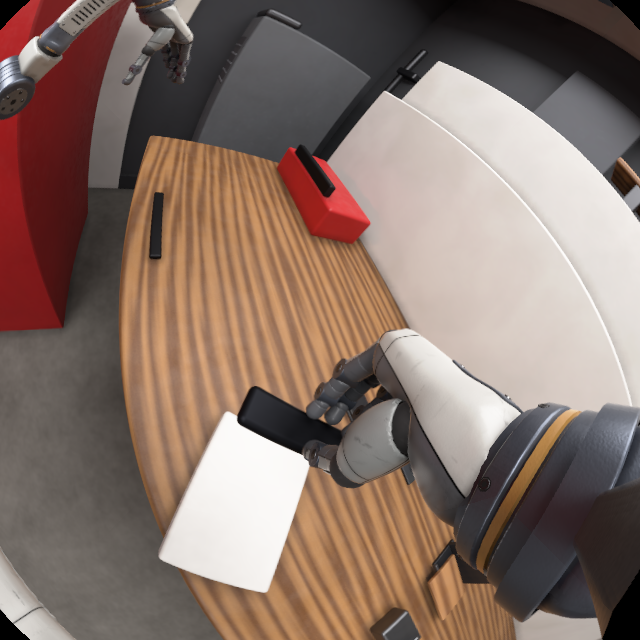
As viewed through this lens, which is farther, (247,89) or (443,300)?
(247,89)

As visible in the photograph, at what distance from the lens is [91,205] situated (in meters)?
1.343

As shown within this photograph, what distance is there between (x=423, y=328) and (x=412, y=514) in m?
0.607

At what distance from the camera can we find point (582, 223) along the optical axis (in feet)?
1.450

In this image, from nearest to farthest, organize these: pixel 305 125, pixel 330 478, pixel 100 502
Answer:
1. pixel 330 478
2. pixel 100 502
3. pixel 305 125

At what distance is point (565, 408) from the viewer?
5.0 cm

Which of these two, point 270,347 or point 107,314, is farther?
point 107,314

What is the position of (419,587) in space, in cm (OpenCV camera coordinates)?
(25.1, 67.6, 37.0)

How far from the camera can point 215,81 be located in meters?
1.213

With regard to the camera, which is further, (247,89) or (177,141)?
(247,89)

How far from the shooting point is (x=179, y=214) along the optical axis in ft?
1.953

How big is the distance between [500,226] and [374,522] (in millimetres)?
871

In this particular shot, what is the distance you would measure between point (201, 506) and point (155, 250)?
51.0 centimetres

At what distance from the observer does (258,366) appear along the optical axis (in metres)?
0.511

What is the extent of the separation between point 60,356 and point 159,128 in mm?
1739

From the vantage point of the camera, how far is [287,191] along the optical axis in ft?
3.220

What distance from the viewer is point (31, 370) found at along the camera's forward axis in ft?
2.348

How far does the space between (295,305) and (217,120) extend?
1.530 metres

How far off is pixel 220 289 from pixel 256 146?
158.2cm

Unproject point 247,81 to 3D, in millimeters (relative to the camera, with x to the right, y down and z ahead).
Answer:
(-448, -1475, 1084)

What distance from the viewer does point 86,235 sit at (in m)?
1.236

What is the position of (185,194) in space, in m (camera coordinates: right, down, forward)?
(-0.403, -0.377, 0.646)

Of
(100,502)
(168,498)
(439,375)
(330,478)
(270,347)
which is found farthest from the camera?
(100,502)
